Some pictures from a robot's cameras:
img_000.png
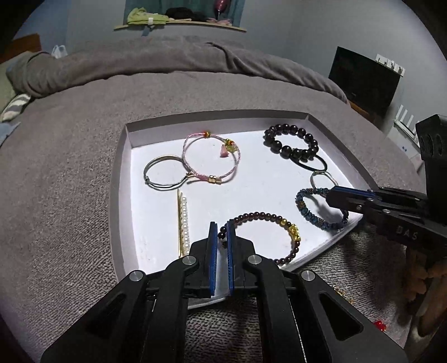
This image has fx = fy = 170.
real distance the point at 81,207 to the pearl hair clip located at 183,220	10.7 cm
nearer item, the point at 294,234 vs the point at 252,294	The point at 252,294
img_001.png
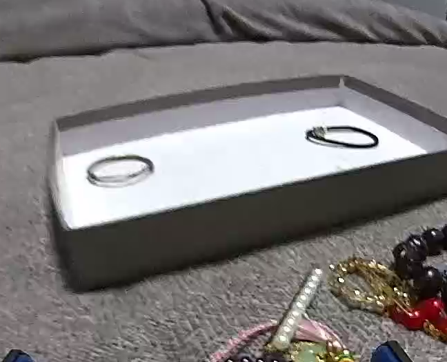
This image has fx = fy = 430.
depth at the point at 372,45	86.8 cm
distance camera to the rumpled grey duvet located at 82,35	74.8 cm
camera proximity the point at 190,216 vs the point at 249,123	The point at 190,216
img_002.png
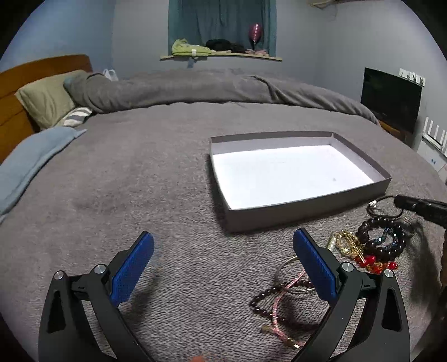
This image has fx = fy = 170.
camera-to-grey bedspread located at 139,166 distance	28.7 cm
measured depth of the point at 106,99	65.7 cm
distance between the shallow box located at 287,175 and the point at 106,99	91.3 cm
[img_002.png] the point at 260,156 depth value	31.0 cm
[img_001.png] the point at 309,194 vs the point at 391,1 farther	The point at 391,1
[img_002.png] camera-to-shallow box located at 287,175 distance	26.2 cm
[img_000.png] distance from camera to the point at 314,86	66.5 cm
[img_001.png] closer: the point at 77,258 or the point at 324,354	The point at 324,354
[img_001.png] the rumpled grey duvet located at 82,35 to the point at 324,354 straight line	75.8 cm
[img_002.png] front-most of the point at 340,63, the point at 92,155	The point at 92,155
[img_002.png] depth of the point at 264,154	31.3 cm
